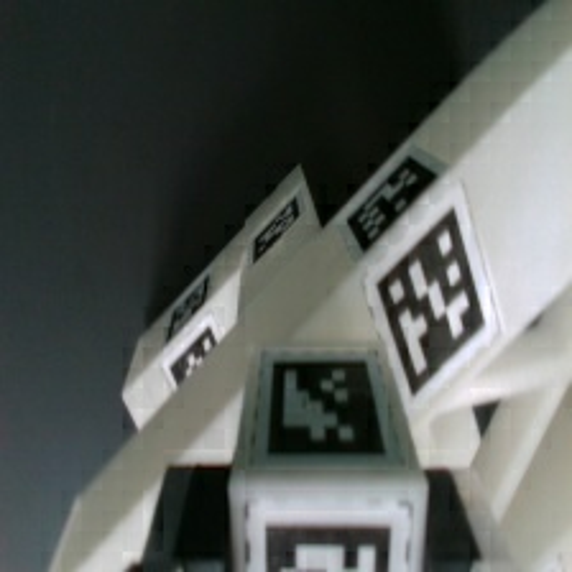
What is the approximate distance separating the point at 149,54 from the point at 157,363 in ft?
0.25

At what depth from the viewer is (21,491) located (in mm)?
215

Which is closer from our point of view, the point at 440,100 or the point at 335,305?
the point at 335,305

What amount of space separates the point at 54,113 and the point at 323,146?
122mm

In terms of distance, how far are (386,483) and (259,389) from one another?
0.03 metres

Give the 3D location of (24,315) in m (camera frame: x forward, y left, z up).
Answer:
(0.198, 0.130, -0.009)

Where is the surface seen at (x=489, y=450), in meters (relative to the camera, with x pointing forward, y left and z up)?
(0.129, -0.063, -0.030)

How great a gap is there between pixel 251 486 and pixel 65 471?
19.1 cm

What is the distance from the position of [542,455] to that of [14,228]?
0.734ft

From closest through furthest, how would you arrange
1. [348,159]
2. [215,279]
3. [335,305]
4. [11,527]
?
1. [335,305]
2. [215,279]
3. [348,159]
4. [11,527]

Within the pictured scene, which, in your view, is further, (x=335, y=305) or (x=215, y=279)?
(x=215, y=279)

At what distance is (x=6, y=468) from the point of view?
0.696ft

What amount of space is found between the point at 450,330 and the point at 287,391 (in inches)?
1.90

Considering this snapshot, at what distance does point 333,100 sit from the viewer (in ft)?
0.61

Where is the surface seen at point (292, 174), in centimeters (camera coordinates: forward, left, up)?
(18.8, -0.1, 2.8)

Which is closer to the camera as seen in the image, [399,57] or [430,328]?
[430,328]

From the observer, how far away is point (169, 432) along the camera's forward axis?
0.380 ft

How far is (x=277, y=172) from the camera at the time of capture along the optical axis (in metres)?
0.19

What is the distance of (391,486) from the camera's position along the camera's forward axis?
2.54 inches

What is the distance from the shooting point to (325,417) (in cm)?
7.4

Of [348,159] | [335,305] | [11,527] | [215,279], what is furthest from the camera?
[11,527]

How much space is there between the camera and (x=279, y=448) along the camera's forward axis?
0.226ft

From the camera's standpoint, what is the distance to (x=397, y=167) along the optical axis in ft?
0.38
